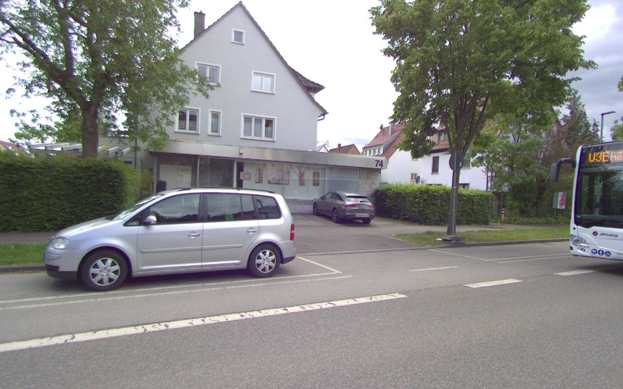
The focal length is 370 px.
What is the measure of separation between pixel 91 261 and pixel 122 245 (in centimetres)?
46

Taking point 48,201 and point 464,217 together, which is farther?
point 464,217

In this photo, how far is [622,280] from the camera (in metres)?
7.58

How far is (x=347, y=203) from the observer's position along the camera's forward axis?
54.7 ft

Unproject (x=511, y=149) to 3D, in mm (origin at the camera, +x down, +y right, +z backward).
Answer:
(-2713, 12435, -23400)

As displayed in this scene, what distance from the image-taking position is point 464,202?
2002 centimetres

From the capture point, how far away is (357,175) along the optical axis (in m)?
22.5

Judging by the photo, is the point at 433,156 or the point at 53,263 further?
the point at 433,156

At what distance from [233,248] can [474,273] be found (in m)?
5.06

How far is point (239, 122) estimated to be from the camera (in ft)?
71.1

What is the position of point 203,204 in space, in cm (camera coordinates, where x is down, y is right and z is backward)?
(18, -190, -634)

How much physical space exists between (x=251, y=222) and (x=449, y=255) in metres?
5.86

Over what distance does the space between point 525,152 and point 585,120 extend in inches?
851

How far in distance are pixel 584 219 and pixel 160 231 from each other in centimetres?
986

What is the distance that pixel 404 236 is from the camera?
13176 mm

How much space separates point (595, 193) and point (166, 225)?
10.7m

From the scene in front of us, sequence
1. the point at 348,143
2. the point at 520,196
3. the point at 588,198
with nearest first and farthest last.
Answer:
the point at 588,198 → the point at 520,196 → the point at 348,143

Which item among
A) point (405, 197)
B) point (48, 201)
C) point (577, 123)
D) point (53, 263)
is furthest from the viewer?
point (577, 123)

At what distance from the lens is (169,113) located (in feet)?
66.0

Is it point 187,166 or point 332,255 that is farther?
point 187,166

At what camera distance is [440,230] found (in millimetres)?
15082

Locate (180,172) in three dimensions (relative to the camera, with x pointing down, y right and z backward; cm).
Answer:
(-117, -742, -2041)

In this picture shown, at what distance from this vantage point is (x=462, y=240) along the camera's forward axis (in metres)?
12.7
